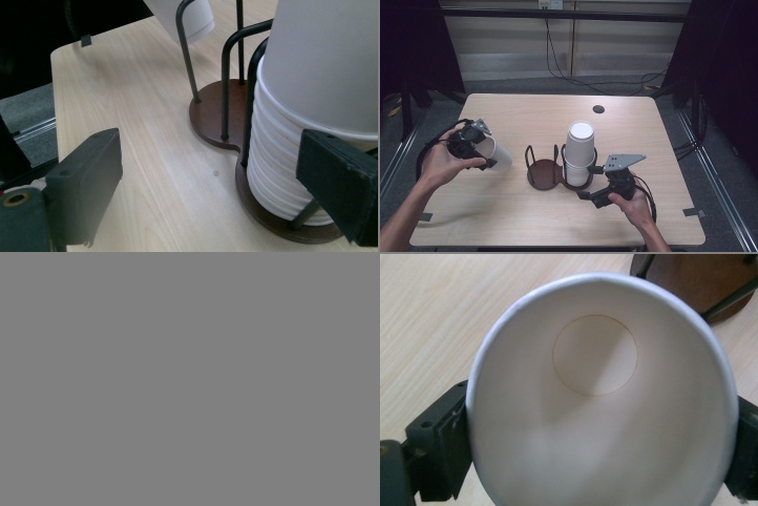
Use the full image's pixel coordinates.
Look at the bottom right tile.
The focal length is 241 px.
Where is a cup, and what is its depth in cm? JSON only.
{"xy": [602, 407], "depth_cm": 13.3}
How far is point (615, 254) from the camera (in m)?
0.234
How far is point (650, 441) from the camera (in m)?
0.093
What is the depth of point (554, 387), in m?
0.133
